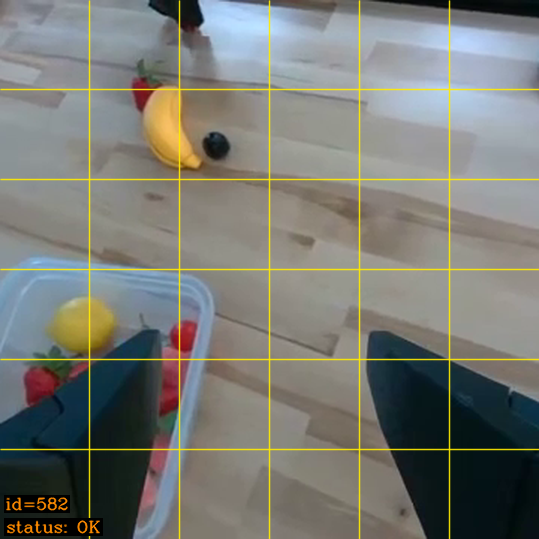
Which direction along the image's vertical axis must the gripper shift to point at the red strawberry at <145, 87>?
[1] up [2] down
1
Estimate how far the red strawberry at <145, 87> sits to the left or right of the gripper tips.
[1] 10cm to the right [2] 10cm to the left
2
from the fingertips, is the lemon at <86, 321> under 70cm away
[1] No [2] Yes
2
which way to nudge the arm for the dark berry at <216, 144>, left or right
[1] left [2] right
1
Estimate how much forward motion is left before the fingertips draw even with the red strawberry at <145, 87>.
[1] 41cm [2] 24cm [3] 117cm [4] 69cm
1
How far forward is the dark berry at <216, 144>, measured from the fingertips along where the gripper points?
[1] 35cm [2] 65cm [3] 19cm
1
